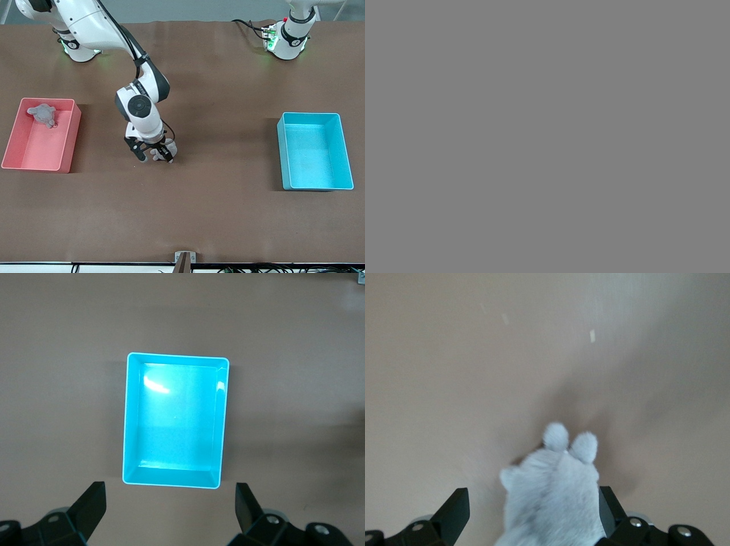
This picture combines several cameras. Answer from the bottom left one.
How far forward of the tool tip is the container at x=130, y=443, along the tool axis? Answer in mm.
Roughly 405 millimeters
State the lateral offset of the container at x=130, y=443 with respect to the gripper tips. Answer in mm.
130 millimeters to the left
